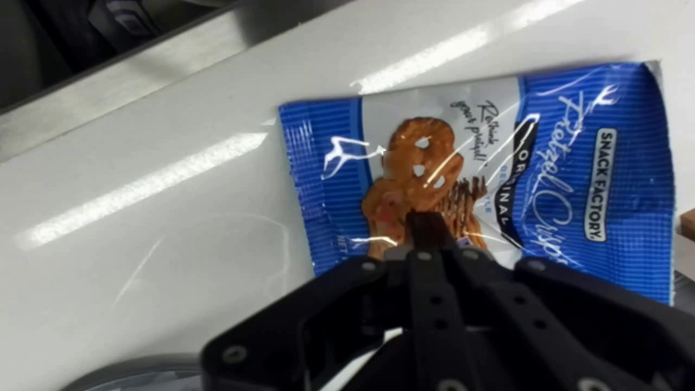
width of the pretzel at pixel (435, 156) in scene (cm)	3.2
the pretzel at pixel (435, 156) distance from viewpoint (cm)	18.6
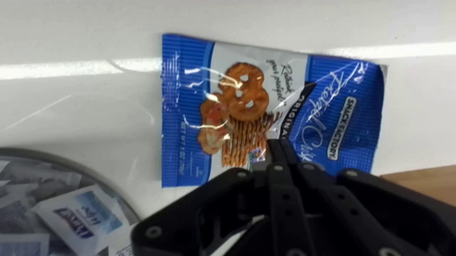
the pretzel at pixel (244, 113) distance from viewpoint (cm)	21.1
